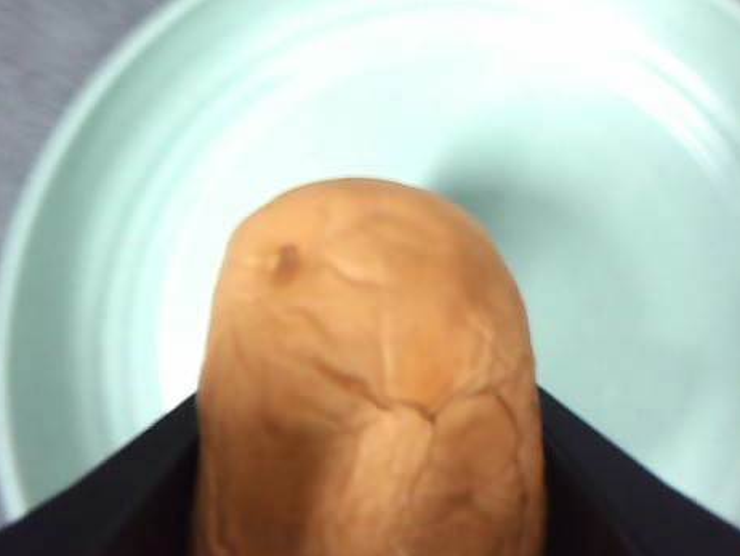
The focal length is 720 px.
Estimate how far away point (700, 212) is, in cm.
16.8
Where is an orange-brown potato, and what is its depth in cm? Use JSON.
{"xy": [370, 468], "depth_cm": 8.4}
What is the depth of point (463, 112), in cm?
17.9
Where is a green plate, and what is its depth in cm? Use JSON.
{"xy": [659, 161], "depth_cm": 17.1}
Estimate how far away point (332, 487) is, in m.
0.084
